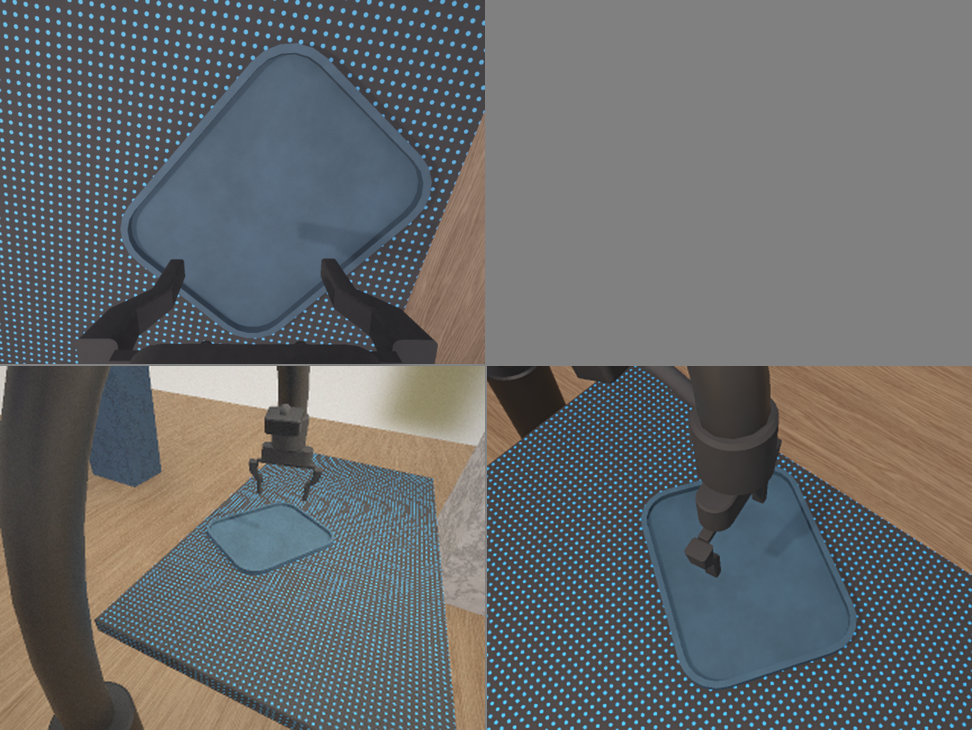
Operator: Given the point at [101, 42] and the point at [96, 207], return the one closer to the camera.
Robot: The point at [101, 42]
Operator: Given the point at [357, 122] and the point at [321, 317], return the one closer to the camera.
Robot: The point at [357, 122]
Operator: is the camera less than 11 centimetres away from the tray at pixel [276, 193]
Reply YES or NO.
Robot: NO
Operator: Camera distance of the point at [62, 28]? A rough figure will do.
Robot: 24 centimetres
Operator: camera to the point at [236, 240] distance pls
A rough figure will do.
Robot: 28 centimetres
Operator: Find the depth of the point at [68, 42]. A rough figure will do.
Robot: 24 centimetres
